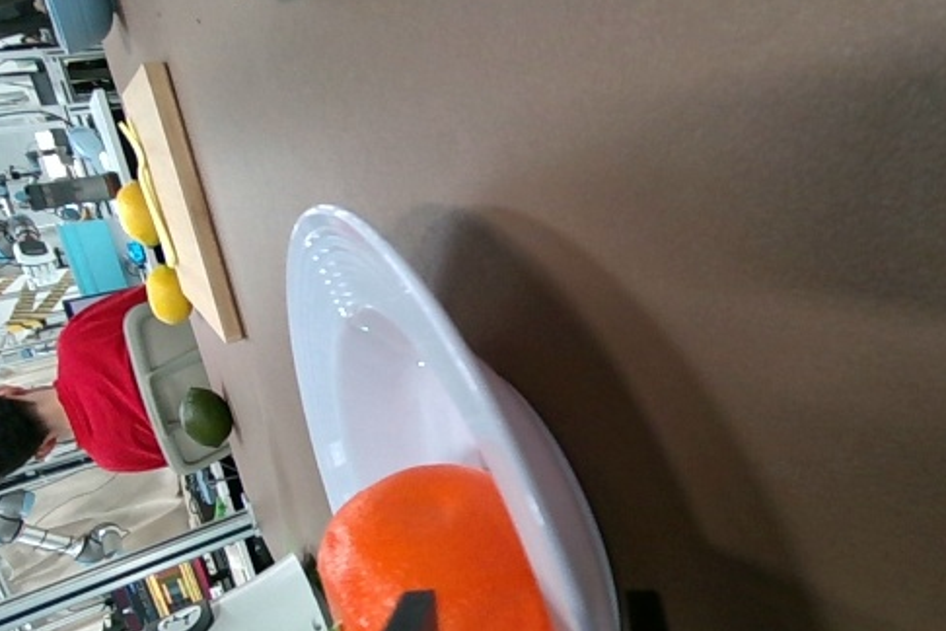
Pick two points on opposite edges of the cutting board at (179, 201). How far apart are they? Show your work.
True span ~ 23.7 cm
Edge pixels: (140, 69), (219, 336)
Span in the image = sqrt((219 - 140)**2 + (336 - 69)**2) = 278 px
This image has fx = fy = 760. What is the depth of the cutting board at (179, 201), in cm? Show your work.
Depth = focal length * true span / span in the image = 760 * 23.7 / 278 = 64.8 cm
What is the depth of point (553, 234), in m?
0.171
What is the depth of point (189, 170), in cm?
62.5
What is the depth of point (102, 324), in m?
1.716
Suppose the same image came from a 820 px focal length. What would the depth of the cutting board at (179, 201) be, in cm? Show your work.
Depth = focal length * true span / span in the image = 820 * 23.7 / 278 = 69.9 cm
